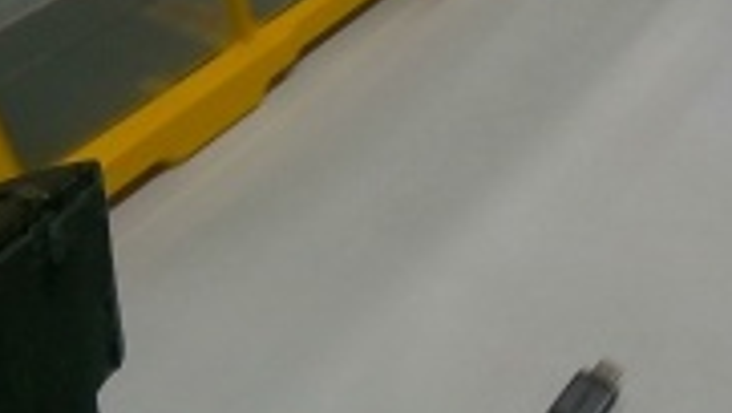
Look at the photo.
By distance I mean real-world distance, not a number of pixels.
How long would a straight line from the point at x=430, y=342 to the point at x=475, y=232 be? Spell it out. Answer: five centimetres
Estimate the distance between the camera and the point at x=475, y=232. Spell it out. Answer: thirty-three centimetres
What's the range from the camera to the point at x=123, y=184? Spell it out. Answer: thirty-five centimetres
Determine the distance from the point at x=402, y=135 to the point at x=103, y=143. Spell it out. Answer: twelve centimetres
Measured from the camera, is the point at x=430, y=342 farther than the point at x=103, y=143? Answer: no
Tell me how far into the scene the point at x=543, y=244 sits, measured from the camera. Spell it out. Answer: thirty-two centimetres
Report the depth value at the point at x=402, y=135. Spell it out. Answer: thirty-seven centimetres
